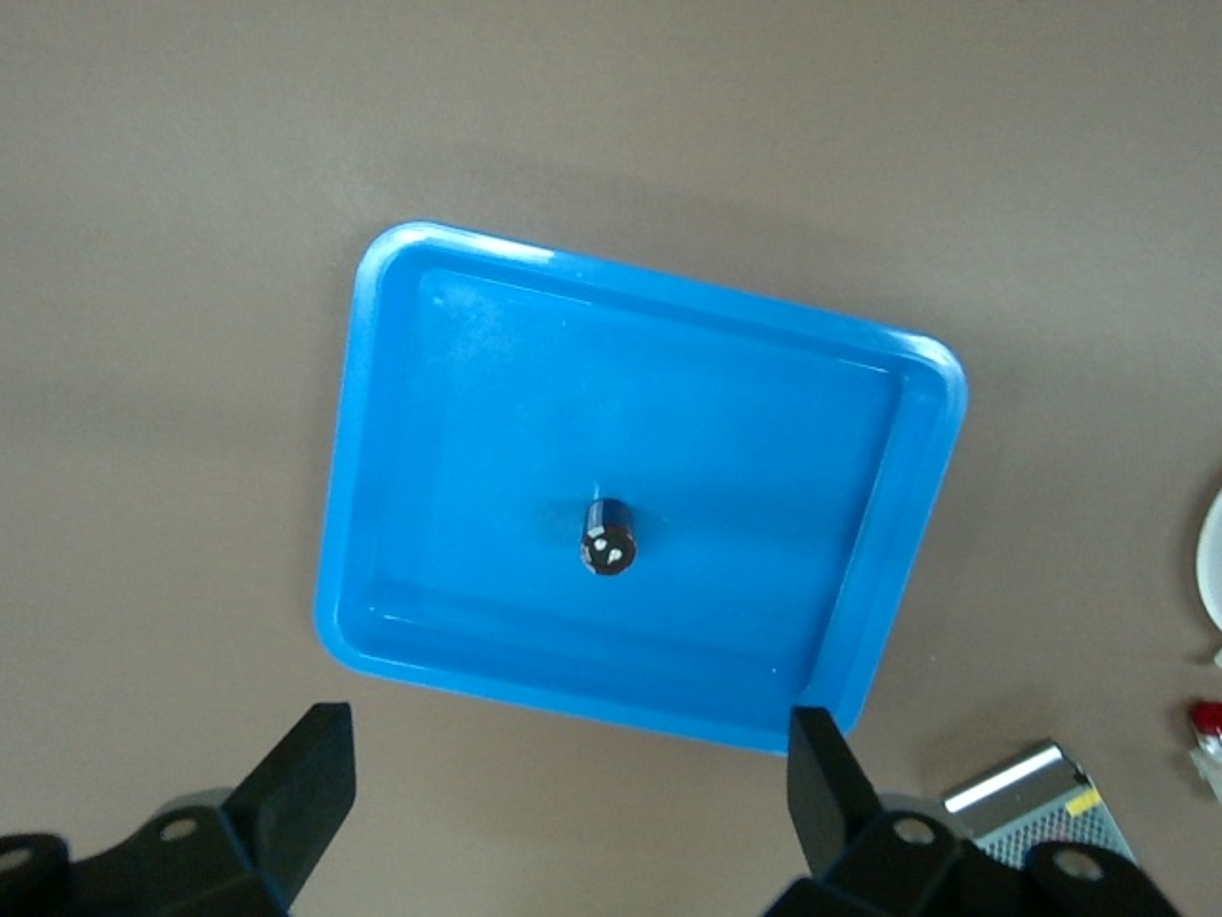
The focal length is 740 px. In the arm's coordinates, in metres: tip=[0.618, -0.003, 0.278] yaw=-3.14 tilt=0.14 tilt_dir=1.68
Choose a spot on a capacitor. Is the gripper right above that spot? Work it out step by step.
Capacitor: pixel (610, 535)
Where the gripper would land: (592, 466)
Offset right in the image ≈ 0.010 m
Offset up in the image ≈ -0.028 m
Image right, in the arm's axes = (cos(yaw), sin(yaw)) = (cos(-3.14), sin(-3.14)) = (-1.000, -0.002)
Image up, in the arm's axes = (-sin(yaw), cos(yaw)) = (0.002, -1.000)
Move = offset right * image right + offset up * image up = 0.010 * (-1.000, -0.002) + (-0.028) * (0.002, -1.000) = (-0.010, 0.028) m
Goal = tip + move = (0.618, -0.003) + (-0.010, 0.028) = (0.608, 0.025) m
Length of the move = sqrt((-0.010)^2 + 0.028^2) = 0.030 m
Lined up (within 0.02 m)? 0.030 >= 0.02, so no
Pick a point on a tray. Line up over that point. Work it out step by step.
Tray: pixel (442, 306)
Where the gripper would land: (592, 466)
Offset right in the image ≈ -0.081 m
Offset up in the image ≈ 0.094 m
Image right, in the arm's axes = (cos(yaw), sin(yaw)) = (cos(-3.14), sin(-3.14)) = (-1.000, -0.002)
Image up, in the arm's axes = (-sin(yaw), cos(yaw)) = (0.002, -1.000)
Move = offset right * image right + offset up * image up = -0.081 * (-1.000, -0.002) + 0.094 * (0.002, -1.000) = (0.081, -0.094) m
Goal = tip + move = (0.618, -0.003) + (0.081, -0.094) = (0.699, -0.097) m
Length of the move = sqrt(0.081^2 + (-0.094)^2) = 0.124 m
Lined up already (within 0.02 m)? 0.124 >= 0.02, so no
